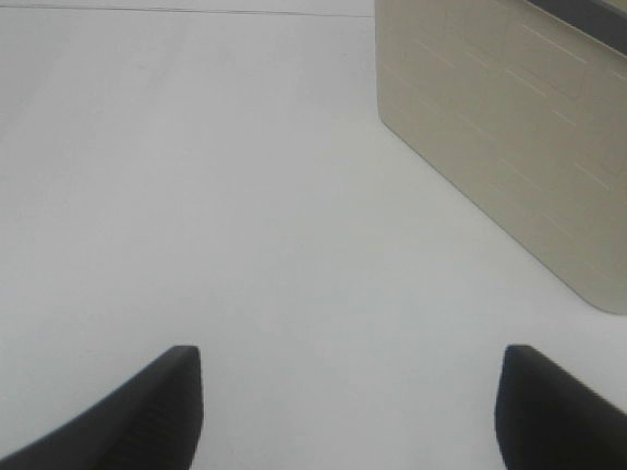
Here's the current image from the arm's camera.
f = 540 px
**How far to the left or right of where the gripper is pointing is the beige basket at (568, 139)?
A) left by 14 centimeters
B) right by 14 centimeters**
B) right by 14 centimeters

**Looking at the wrist feed, should the fingers be moved up or down to point at the beige basket?
A) up
B) down**
A) up

**Quick check: fingertips to the beige basket, along the approach axis, how far?
A) 24 centimeters
B) 50 centimeters**
A) 24 centimeters

